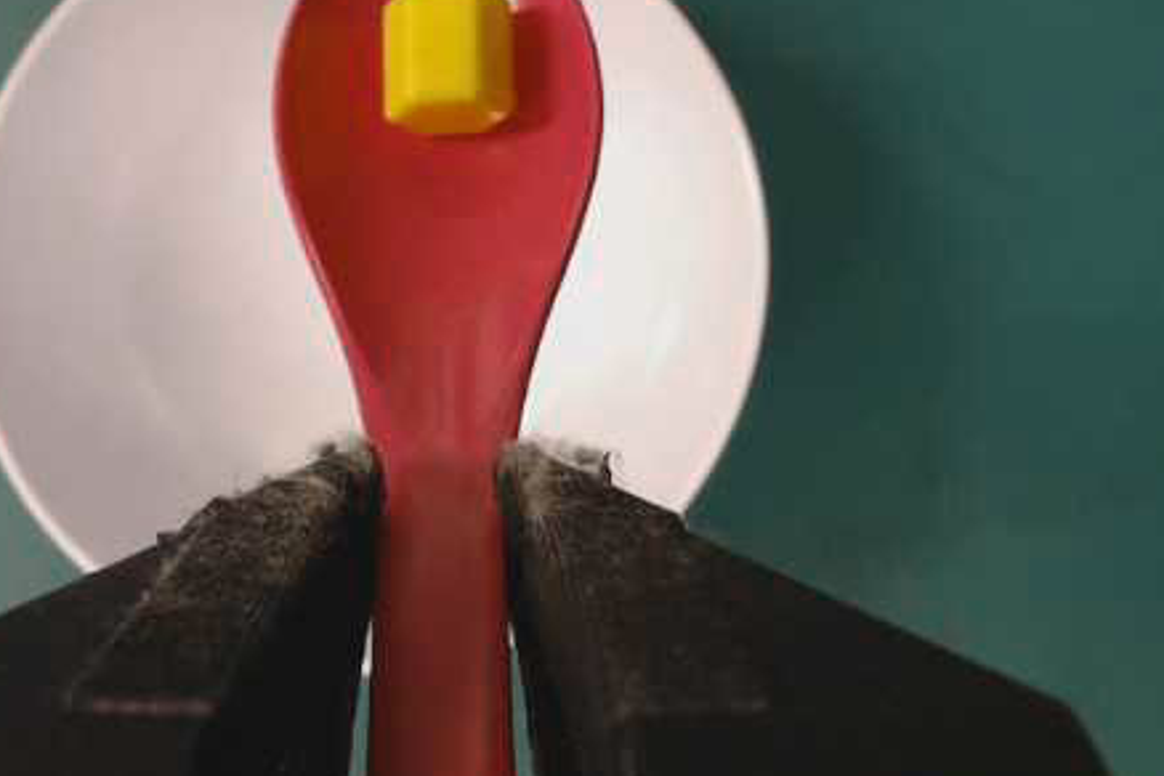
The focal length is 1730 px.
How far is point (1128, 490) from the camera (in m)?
0.370
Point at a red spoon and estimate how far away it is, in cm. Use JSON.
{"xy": [437, 235], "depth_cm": 15.8}
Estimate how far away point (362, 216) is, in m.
0.159
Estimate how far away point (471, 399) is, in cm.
15.1
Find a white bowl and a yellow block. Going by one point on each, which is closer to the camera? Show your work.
White bowl: pixel (147, 336), depth ≈ 35.5 cm
Yellow block: pixel (450, 22), depth ≈ 15.7 cm
Comparison: 15.7 < 35.5
Closer: yellow block
